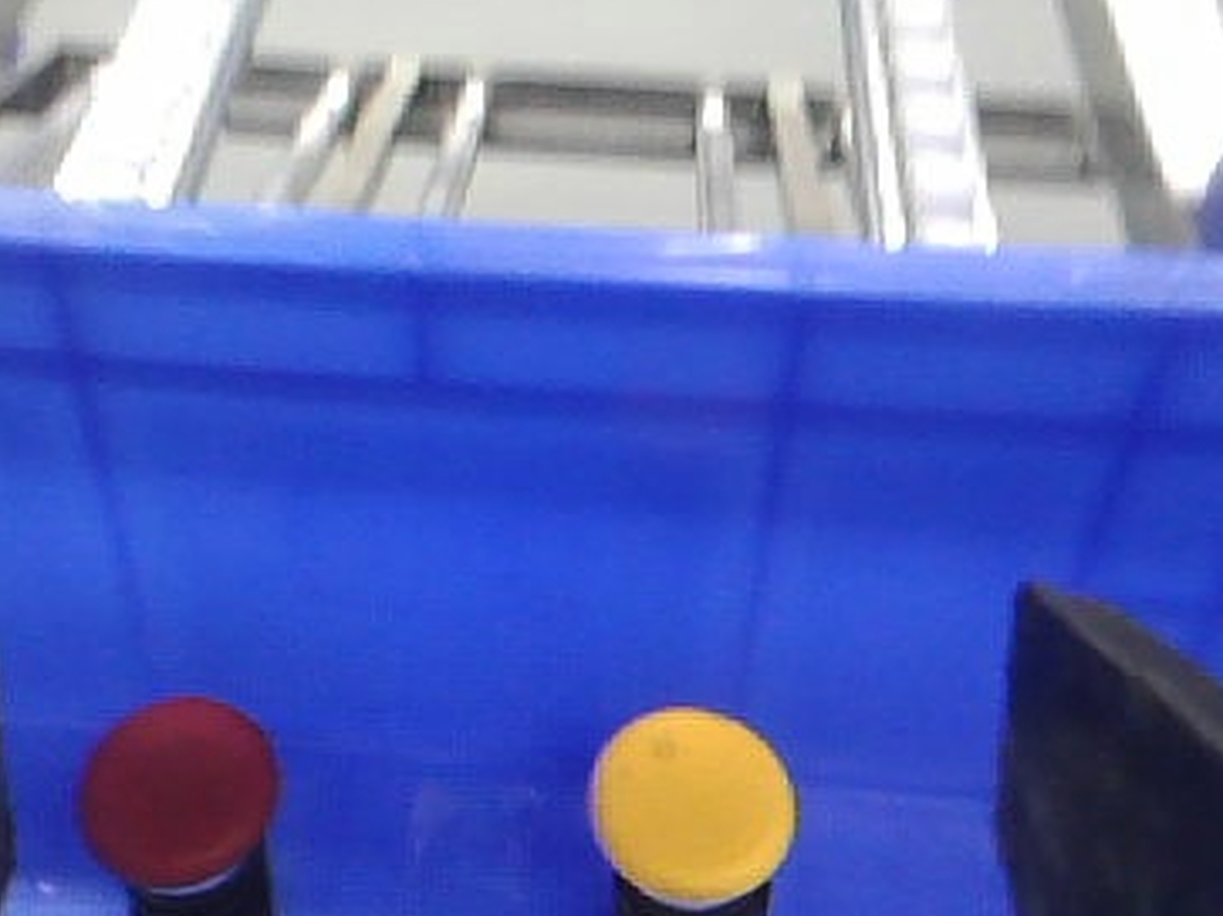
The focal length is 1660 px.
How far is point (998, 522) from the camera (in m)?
0.332
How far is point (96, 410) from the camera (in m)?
0.337
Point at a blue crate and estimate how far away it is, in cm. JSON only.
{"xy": [451, 495], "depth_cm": 34.3}
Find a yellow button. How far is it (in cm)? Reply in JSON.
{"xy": [690, 796], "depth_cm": 31.5}
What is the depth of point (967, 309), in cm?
29.7
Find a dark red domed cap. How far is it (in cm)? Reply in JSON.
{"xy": [180, 789], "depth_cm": 32.0}
